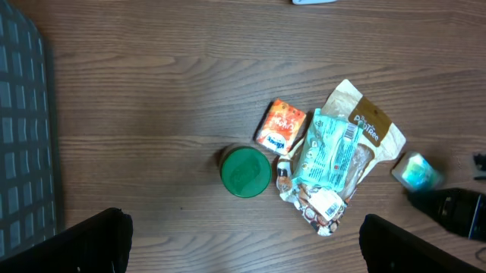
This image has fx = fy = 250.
<question>Let's figure out how wide the teal packet at (332, 135) is. Measure in cm.</question>
<answer>7.2 cm.</answer>
<question>Along its longest axis, how long is the teal packet at (332, 135) in cm?</question>
<answer>10.8 cm.</answer>
<question>Depth estimate for the teal packet at (332, 135), please. Measure in cm.</question>
<answer>37.3 cm.</answer>
